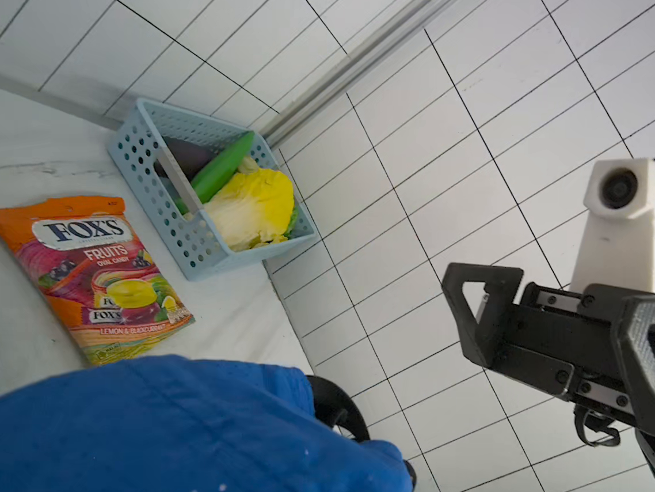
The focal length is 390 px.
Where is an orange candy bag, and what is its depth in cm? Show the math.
Location: (98, 271)
Edges: (42, 295), (132, 228)
Apparent size = sqrt((132 - 42)**2 + (295 - 228)**2) = 112 px
True size ~ 11.6 cm
Depth = focal length * true size / apparent size = 390 * 11.6 / 112 = 40.4 cm
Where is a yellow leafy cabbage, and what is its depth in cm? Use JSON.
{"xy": [253, 205], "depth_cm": 57.7}
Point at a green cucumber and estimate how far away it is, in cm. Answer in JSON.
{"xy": [223, 166], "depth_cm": 60.7}
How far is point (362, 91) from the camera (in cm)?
70.4
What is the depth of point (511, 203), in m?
0.638
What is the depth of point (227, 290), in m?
0.580
